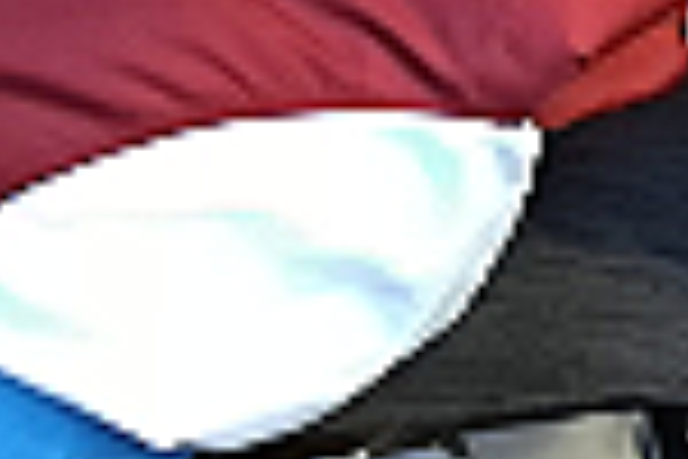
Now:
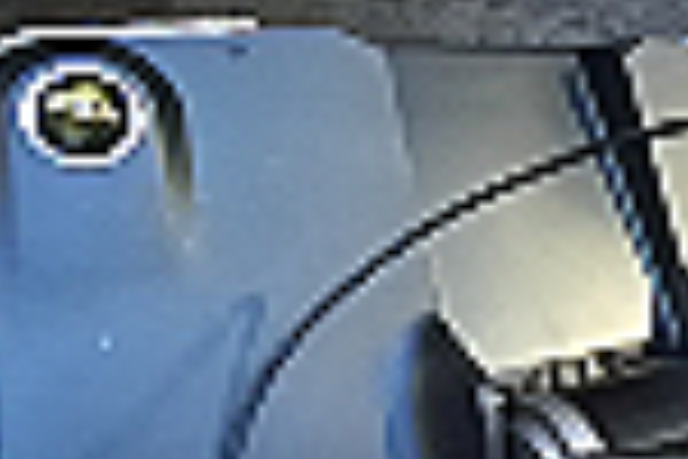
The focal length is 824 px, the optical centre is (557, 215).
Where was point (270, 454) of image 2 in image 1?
out of view
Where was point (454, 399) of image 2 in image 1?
out of view
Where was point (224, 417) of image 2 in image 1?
out of view
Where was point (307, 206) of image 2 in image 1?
out of view
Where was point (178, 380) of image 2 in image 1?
out of view
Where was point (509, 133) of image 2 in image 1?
out of view
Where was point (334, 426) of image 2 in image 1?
out of view
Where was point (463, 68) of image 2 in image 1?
[543, 451]
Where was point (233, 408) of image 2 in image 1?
out of view
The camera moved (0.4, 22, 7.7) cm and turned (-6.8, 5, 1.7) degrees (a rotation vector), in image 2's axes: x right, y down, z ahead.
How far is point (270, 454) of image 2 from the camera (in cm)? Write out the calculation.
Match in image 1: out of view, so can't triangulate
Depth by eye: about 41.6 cm
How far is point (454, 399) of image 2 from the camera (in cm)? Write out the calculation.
Match in image 1: out of view, so can't triangulate
Depth by eye: about 47.2 cm
